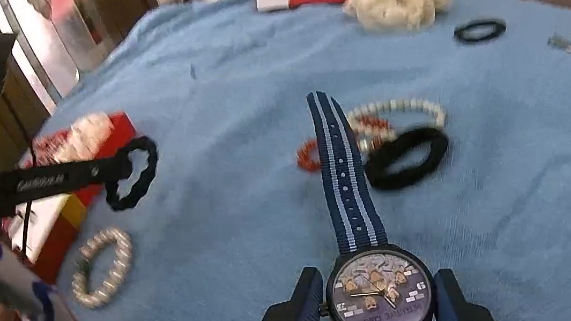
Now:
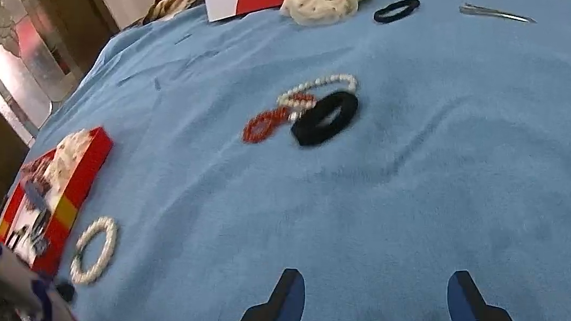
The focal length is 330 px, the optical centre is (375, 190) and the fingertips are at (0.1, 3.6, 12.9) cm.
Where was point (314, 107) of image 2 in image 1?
[394, 140]
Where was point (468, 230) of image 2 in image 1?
out of view
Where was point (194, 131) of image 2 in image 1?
[234, 140]
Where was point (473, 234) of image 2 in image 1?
out of view
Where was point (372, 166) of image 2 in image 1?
[466, 231]
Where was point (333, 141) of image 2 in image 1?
[416, 189]
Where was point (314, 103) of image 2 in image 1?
[393, 135]
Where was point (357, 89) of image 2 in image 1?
[446, 126]
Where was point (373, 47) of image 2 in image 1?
[460, 73]
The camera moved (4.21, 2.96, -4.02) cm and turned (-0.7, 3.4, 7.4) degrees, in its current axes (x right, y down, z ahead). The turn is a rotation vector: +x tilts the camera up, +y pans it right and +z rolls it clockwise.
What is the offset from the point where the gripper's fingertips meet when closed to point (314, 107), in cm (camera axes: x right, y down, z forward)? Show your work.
In image 1: (394, 140)
Lens distortion: small
Without the rotation = (394, 140) rotated by (0.7, -3.4, -7.4) degrees = (368, 135)
Shift in x = 368 − 314 = 54 px
Pixels from centre = 368 − 375 = -7 px
Depth = (focal length × move right − pixels from centre × move ahead) ÷ shift = (330 × 4.21 − (-7) × (-4.02)) ÷ 54 = (1389.3 − 28.14) ÷ 54 = 1361.16 ÷ 54 = 25.2 cm
Right of the camera ≈ -4.8 cm
Down from the camera ≈ -6.5 cm
Offset = (right, down, depth) − fingertips = (-4.8, -6.5, 25.2) − (0.1, 3.6, 12.9) = (-4.9, -10.1, 12.3) cm
Is that point where the fingertips would close? no
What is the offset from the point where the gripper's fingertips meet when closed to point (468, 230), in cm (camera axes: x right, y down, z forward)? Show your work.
In image 1: out of view, so can't triangulate
Estimated depth ≈ 17.0 cm
Right of the camera = (x − centre x) × depth ÷ focal length = (468 − 375) × 17.0 ÷ 330 = 4.8 cm
Down from the camera = (y − centre y) × depth ÷ focal length = (230 − 190) × 17.0 ÷ 330 = 2.1 cm
Offset = (right, down, depth) − fingertips = (4.8, 2.1, 17.0) − (0.1, 3.6, 12.9) = (4.7, -1.5, 4.1) cm
Is that point where the fingertips would close? no
